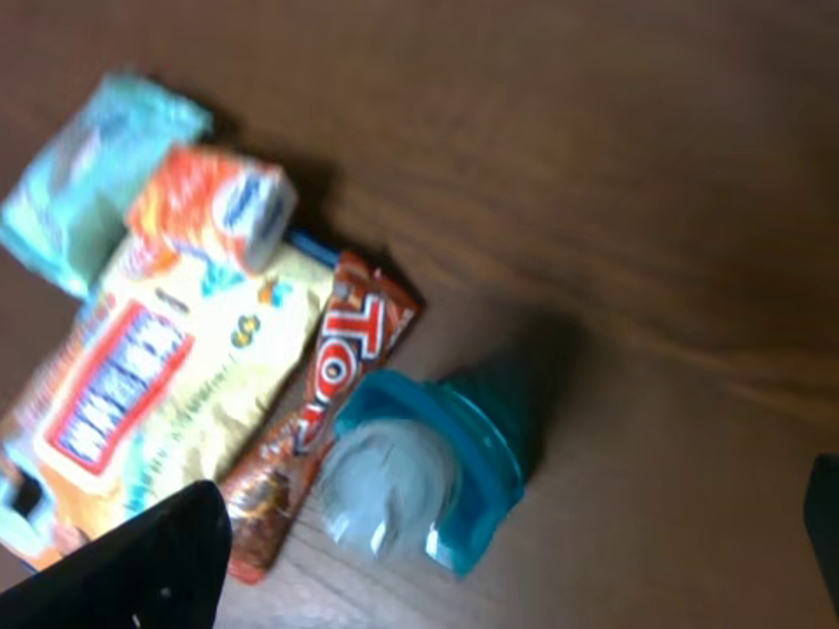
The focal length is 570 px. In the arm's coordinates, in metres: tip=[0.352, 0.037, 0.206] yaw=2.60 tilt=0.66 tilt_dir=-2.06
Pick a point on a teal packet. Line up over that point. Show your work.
Teal packet: at (58, 226)
Spot straight below the gripper: (519, 467)
Error right in the image ≈ -0.248 m
Error up in the image ≈ 0.125 m
Image right, in the arm's axes = (cos(yaw), sin(yaw)) = (cos(2.60), sin(2.60)) = (-0.857, 0.516)
Image up, in the arm's axes = (-sin(yaw), cos(yaw)) = (-0.516, -0.857)
Move = error right × image right + error up × image up = -0.248 × (-0.857, 0.516) + 0.125 × (-0.516, -0.857) = (0.148, -0.235) m
Target = tip + move = (0.352, 0.037) + (0.148, -0.235) = (0.500, -0.198) m
Distance to move = √(0.148² + (-0.235)²) = 0.278 m
Lined up to begin with (within 0.02 m)? 0.278 ≥ 0.02, so no
